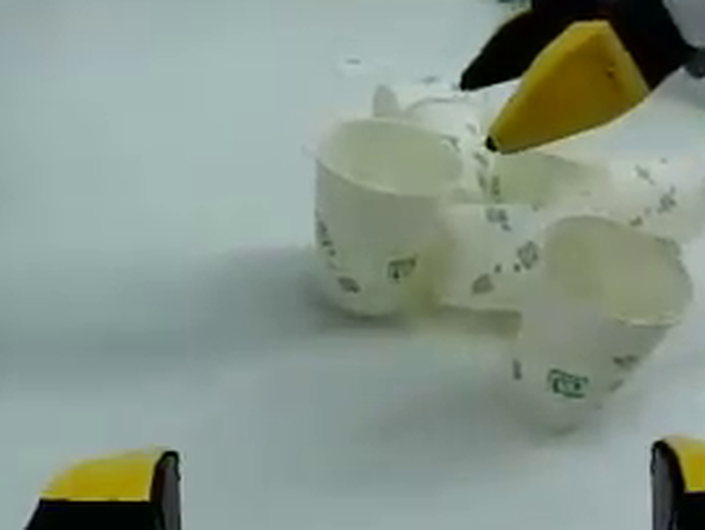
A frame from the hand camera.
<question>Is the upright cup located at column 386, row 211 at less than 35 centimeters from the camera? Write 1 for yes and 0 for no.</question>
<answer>1</answer>
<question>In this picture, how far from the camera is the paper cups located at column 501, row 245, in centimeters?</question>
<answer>~26.5 centimeters</answer>
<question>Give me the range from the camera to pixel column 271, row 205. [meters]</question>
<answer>~0.358 meters</answer>
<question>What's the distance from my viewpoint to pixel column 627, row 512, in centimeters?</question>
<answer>~20.7 centimeters</answer>
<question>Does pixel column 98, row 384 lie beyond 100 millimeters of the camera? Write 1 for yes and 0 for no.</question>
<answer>1</answer>
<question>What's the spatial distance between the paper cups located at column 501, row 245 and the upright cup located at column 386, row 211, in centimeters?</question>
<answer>~6.3 centimeters</answer>
